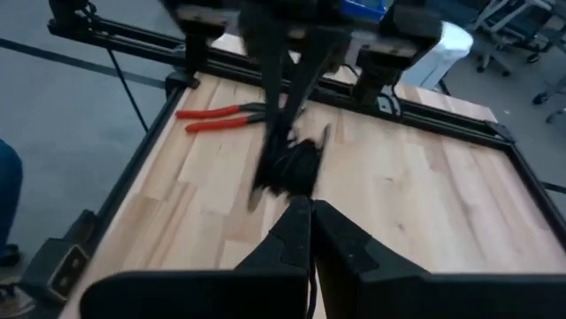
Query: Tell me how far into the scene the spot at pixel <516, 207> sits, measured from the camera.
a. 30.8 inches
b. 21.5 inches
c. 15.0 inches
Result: b. 21.5 inches
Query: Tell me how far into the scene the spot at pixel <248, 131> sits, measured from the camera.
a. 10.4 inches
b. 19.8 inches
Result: b. 19.8 inches
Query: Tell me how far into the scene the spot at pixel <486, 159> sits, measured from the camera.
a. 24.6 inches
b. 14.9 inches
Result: a. 24.6 inches
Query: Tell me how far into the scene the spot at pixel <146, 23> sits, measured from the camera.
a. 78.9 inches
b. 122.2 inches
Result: a. 78.9 inches
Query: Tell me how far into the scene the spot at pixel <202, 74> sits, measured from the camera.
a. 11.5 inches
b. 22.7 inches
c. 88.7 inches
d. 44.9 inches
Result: b. 22.7 inches
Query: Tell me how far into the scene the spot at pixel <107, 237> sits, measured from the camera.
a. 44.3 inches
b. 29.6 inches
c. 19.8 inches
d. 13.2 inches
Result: d. 13.2 inches
